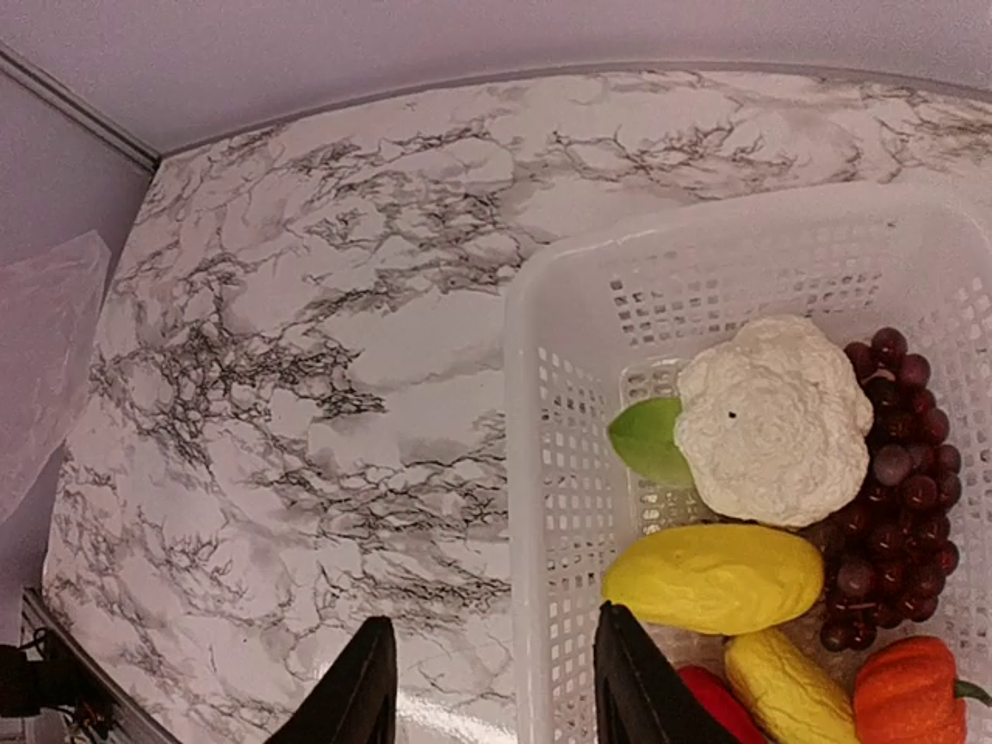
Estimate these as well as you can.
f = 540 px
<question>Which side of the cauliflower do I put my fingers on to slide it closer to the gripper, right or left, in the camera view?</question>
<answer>Right</answer>
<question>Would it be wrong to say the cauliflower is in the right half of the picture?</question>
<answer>No</answer>
